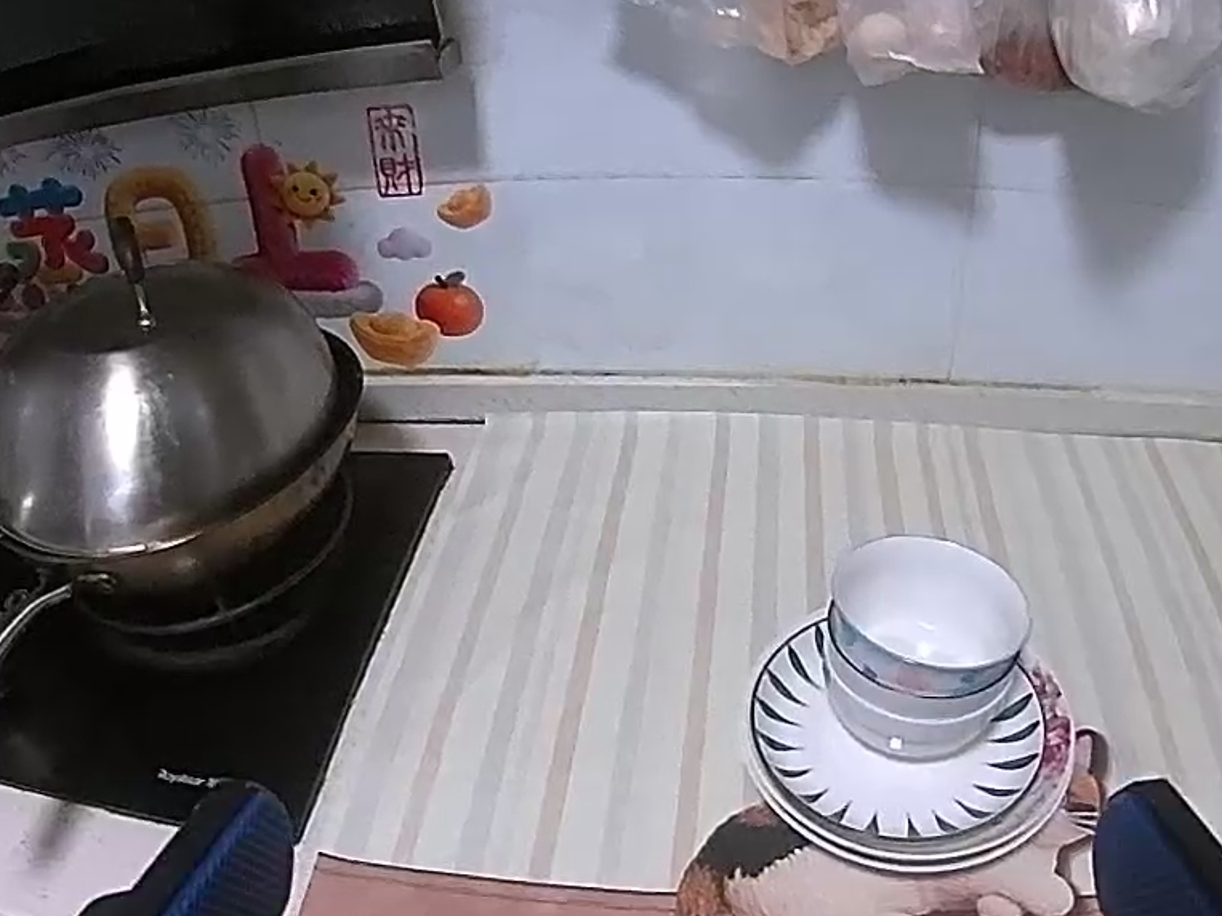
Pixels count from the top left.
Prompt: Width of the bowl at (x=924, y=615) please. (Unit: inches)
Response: Around 4.6 inches across.

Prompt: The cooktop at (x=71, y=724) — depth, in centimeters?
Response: Its depth is about 62.6 centimeters.

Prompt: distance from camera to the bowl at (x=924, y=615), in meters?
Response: Maybe 0.602 meters.

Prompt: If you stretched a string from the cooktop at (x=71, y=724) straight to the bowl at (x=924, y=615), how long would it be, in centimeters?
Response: The distance is about 62.4 centimeters.

